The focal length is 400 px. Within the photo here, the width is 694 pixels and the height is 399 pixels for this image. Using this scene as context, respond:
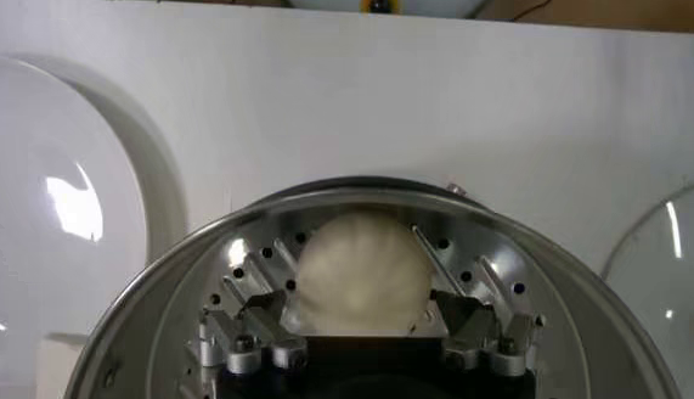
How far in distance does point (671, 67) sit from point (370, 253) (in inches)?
13.81

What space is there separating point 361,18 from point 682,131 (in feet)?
1.036

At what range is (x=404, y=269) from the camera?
0.761 ft

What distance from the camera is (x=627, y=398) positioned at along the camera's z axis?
0.205 meters

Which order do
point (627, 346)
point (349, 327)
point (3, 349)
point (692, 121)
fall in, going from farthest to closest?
point (3, 349) > point (692, 121) > point (349, 327) > point (627, 346)

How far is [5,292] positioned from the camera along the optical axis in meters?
0.405

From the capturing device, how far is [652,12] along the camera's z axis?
3.457 ft

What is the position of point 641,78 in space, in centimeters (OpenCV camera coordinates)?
(27.1, -11.1, 37.2)

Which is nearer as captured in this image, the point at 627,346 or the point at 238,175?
the point at 627,346

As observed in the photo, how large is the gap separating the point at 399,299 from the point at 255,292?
0.091m

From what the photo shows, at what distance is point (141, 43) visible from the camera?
14.96 inches

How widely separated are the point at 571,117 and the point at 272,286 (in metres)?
0.313

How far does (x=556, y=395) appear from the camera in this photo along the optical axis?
242 mm

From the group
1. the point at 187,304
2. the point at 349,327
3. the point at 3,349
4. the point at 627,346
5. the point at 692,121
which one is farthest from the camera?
the point at 3,349

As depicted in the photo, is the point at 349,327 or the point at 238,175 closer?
the point at 349,327

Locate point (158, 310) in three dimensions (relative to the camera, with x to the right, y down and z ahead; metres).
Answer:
(-0.112, 0.066, 0.237)

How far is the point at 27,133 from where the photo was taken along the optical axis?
385 mm

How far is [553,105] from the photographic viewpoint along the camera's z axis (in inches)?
14.79

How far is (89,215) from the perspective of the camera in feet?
1.283

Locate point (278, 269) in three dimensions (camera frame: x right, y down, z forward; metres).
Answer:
(-0.043, 0.044, 0.250)

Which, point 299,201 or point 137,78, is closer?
point 299,201

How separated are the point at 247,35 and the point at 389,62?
13.5cm

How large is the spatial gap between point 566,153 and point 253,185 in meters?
0.299
